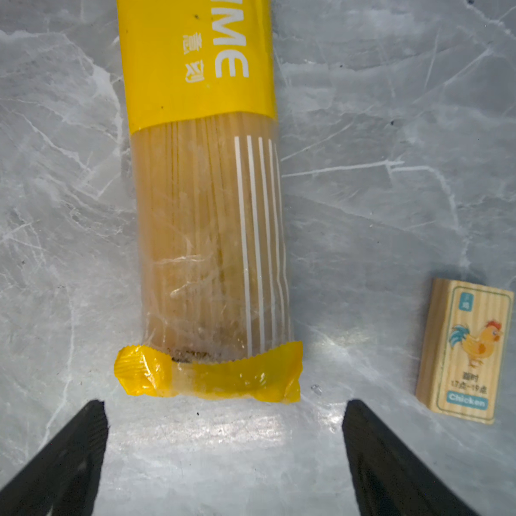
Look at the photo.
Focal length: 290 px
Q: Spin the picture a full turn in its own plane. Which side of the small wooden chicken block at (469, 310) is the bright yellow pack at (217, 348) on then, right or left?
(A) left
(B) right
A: (A)
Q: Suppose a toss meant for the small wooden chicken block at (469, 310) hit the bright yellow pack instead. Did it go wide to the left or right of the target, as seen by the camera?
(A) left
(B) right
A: (A)
